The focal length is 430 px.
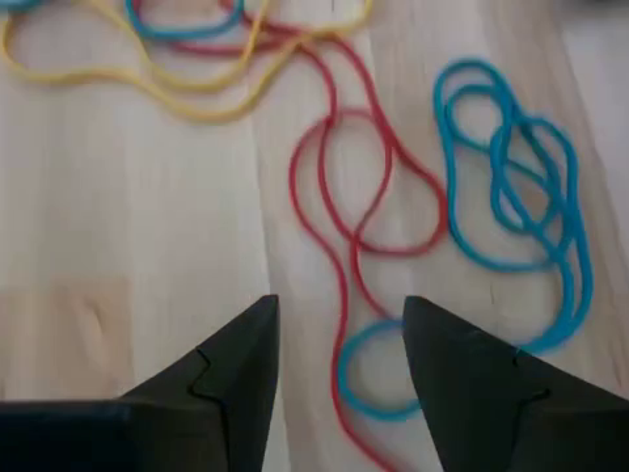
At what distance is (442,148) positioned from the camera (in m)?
0.149

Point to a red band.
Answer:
(343,197)

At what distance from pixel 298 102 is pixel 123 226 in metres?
0.071

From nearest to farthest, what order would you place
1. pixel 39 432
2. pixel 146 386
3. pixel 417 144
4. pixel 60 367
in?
pixel 39 432, pixel 146 386, pixel 60 367, pixel 417 144

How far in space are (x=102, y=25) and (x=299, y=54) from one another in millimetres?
69

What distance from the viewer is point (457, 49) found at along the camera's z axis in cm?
15.7

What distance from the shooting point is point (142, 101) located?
141 millimetres

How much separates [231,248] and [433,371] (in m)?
0.074

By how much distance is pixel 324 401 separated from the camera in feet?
0.423

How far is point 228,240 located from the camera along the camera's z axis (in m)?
0.135

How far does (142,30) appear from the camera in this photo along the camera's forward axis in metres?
0.145

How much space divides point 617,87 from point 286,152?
12.8 cm

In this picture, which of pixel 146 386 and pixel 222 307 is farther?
pixel 222 307

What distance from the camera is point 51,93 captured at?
13.9 cm

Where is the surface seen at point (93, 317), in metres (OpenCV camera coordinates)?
(-0.067, 0.025, 0.127)

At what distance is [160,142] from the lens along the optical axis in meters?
0.139

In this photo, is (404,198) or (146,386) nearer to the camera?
(146,386)

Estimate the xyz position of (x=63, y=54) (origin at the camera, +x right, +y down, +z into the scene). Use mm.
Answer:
(-85, -62, 142)
